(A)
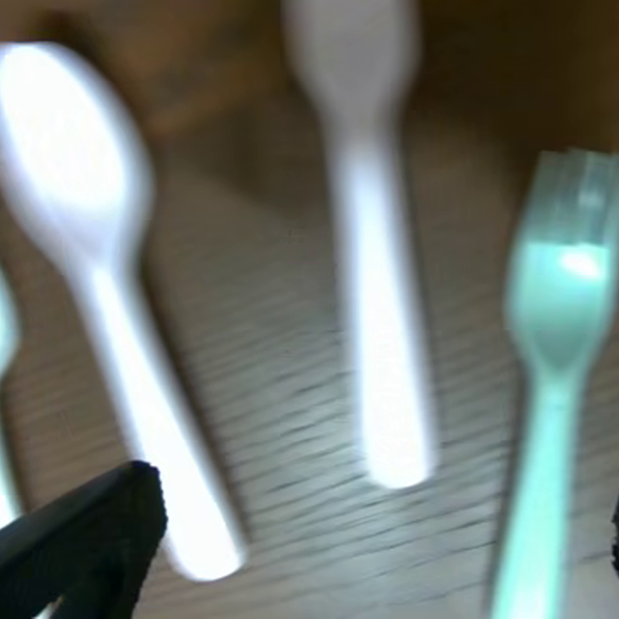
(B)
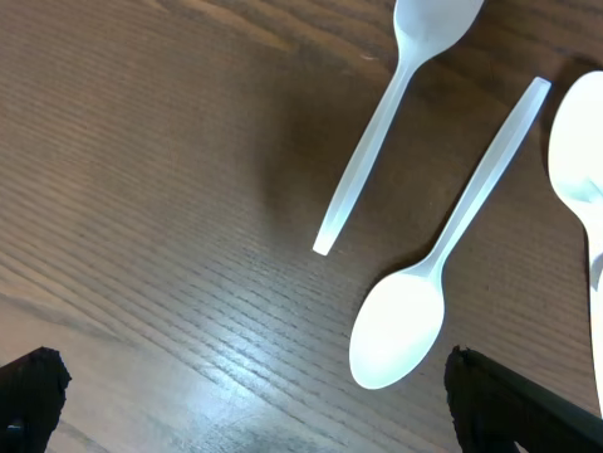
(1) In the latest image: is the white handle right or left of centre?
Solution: right
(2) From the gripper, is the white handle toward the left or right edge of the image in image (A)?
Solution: left
